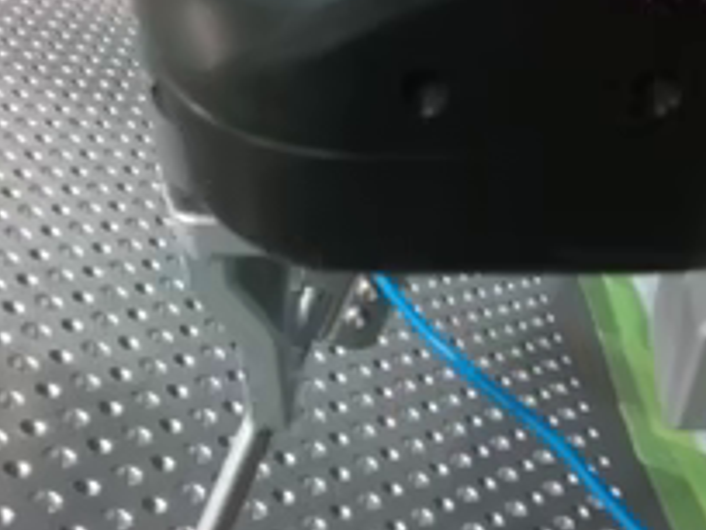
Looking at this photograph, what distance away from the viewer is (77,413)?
337 mm

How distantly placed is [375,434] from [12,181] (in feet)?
0.616

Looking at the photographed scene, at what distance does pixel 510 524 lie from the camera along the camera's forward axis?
1.217 feet

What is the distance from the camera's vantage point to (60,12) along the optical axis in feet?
2.121

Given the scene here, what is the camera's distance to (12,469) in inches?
12.11

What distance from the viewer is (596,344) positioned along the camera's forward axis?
537 millimetres

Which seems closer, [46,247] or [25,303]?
[25,303]

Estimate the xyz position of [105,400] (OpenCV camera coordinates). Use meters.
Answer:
(-0.081, 0.044, 0.346)

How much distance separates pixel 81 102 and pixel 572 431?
294mm

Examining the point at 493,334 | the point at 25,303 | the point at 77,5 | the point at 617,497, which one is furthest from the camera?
the point at 77,5

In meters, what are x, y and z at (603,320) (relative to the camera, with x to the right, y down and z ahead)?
(0.137, 0.030, 0.567)

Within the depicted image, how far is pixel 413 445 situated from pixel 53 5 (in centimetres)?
39.1

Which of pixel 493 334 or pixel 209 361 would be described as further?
pixel 493 334

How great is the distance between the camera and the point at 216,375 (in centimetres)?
38.2

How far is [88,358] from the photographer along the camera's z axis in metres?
0.363

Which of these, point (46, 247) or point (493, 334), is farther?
point (493, 334)

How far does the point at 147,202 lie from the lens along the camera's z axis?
480mm

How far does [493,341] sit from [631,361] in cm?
9.1

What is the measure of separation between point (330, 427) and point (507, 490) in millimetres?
71

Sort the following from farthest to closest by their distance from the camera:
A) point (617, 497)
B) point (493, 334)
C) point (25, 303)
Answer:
point (493, 334), point (617, 497), point (25, 303)

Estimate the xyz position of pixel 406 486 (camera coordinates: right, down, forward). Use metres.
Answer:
(0.019, 0.079, 0.368)

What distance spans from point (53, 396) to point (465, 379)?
0.180m

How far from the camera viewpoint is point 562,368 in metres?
0.497
